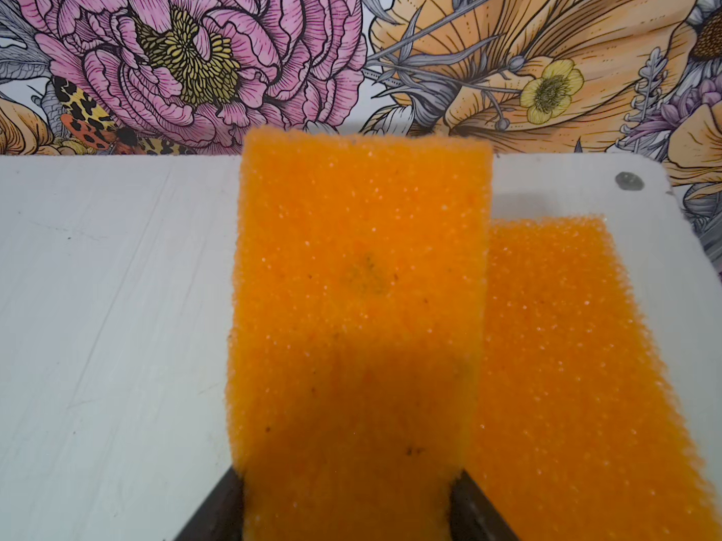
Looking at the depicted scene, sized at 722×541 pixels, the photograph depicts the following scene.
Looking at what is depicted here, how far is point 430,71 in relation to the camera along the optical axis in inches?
14.28

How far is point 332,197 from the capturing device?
83 millimetres

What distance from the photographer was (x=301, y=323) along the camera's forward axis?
7.8 centimetres

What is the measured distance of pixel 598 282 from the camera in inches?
5.75

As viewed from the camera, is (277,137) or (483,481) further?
(483,481)

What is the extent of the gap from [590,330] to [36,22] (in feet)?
1.677

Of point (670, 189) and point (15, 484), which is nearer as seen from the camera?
point (15, 484)

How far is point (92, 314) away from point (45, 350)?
0.074 ft

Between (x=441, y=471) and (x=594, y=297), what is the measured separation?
0.337 ft

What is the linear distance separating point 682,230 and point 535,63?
0.262 m

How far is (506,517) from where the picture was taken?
96 mm

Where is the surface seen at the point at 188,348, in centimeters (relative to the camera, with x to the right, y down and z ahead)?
(-7.5, 3.1, 14.3)

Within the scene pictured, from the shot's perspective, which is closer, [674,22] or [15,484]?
[15,484]

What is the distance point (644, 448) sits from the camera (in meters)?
0.115

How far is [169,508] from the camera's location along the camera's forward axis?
0.373ft

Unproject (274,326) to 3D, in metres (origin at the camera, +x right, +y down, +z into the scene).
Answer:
(-0.020, 0.012, 0.077)

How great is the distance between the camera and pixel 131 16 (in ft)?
1.058
